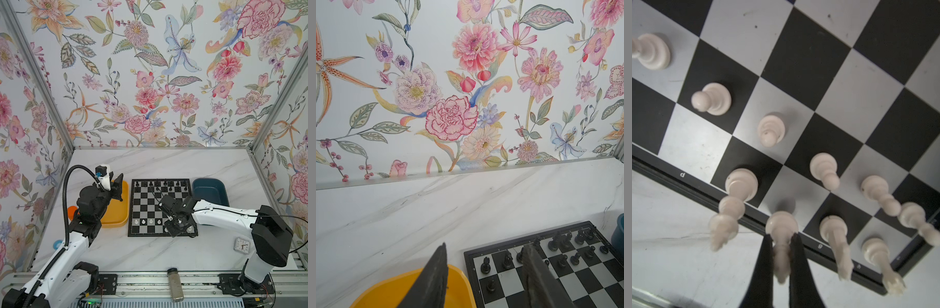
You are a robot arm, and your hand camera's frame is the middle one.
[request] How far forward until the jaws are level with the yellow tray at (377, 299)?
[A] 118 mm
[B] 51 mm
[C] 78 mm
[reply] C
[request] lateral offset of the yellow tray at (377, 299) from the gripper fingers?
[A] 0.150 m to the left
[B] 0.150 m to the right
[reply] A
